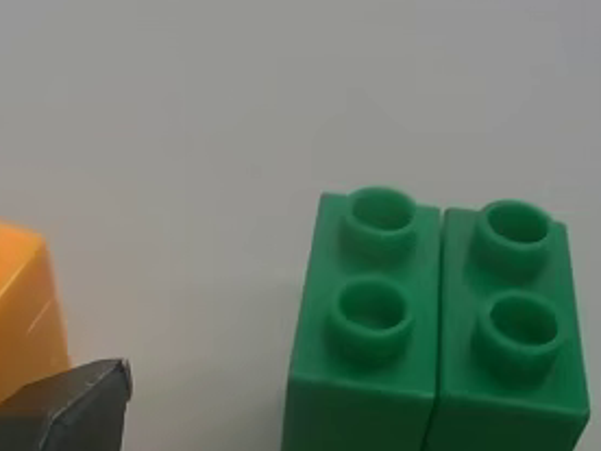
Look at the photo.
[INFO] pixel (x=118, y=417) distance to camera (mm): 91
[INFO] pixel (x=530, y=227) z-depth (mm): 102
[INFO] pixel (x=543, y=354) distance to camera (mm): 85
